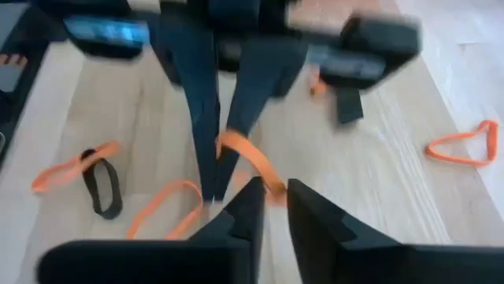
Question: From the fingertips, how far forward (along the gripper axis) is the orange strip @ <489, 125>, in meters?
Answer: about 0.137 meters

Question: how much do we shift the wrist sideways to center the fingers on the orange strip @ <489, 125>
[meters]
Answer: right 0.214 meters

